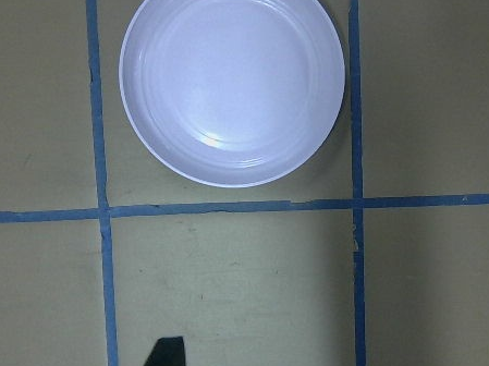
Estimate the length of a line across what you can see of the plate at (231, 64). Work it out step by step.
True size ≈ 20.2 cm
Edges: (119, 74), (344, 74)
Apparent size = 344 - 119 = 225 px
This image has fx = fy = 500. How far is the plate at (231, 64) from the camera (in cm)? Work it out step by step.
Depth = focal length × true size / apparent size = 500 × 20.2 / 225 = 44.9 cm
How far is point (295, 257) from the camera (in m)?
0.489
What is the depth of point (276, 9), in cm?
46.3
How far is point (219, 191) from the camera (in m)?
0.483
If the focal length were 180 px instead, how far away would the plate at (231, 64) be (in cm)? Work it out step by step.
Depth = focal length × true size / apparent size = 180 × 20.2 / 225 = 16.2 cm
